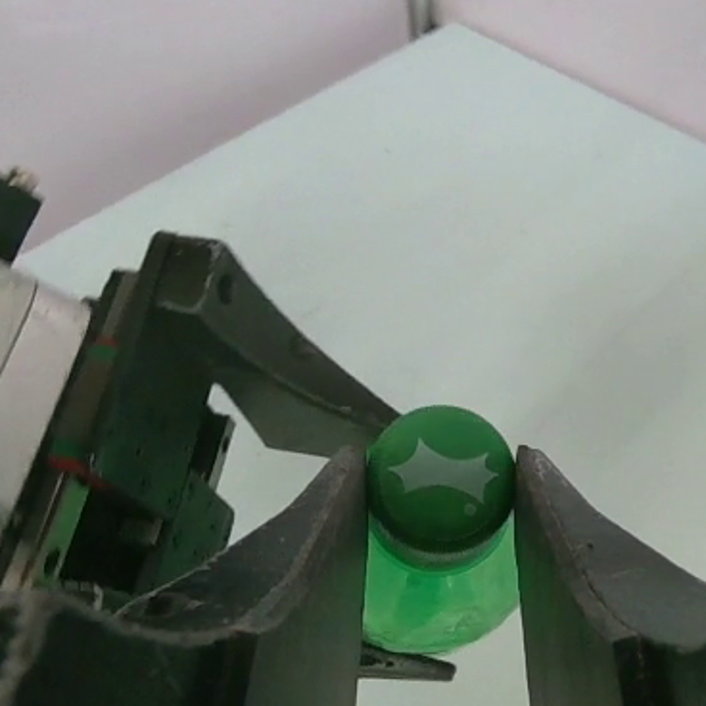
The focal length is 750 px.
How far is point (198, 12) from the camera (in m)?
0.696
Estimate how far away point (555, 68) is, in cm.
78.0
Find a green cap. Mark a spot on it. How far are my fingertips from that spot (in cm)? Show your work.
Where the fingertips would meet: pixel (441, 465), depth ~ 14.9 cm
Green cap: pixel (442, 470), depth ~ 13.9 cm
Forward = object depth - fingertip depth = 13.9 - 14.9 = -1.0 cm
Right of the fingertips ~ 0.0 cm
Down from the fingertips ~ 0.0 cm
Straight-line distance = sqrt(forward**2 + right**2 + down**2) = sqrt((-1.0)**2 + 0.0**2 + 0.0**2) = 1.0 cm
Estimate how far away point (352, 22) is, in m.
0.818
